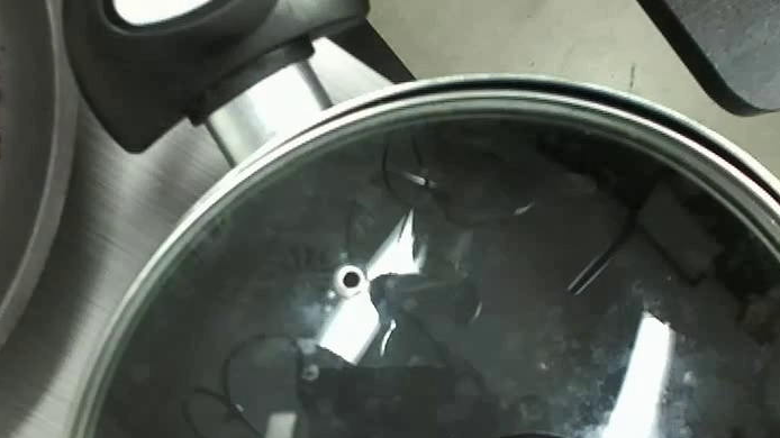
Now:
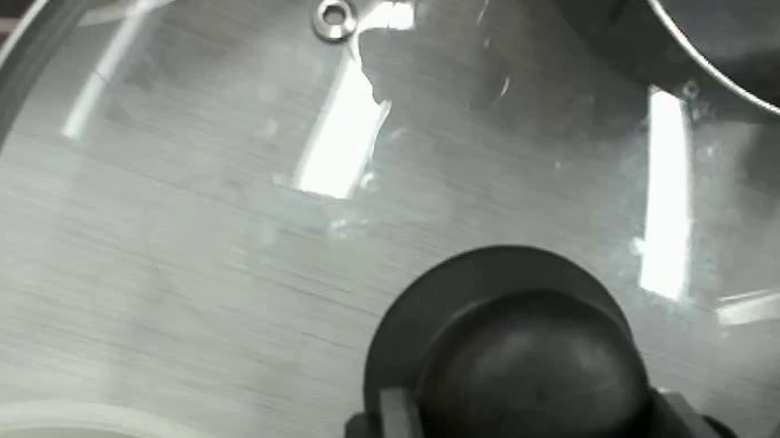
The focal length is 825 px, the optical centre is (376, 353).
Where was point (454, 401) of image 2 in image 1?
moved
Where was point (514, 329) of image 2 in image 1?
moved
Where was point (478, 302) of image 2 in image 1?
moved
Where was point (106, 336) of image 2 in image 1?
out of view
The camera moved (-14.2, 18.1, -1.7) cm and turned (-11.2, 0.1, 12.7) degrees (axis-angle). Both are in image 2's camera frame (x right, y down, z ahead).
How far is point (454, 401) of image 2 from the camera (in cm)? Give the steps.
Same point in image 1: it moved, so can't triangulate
Depth by eye ≈ 15.4 cm
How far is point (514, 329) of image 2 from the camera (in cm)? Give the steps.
Same point in image 1: it moved, so can't triangulate
Depth by eye ≈ 15.3 cm
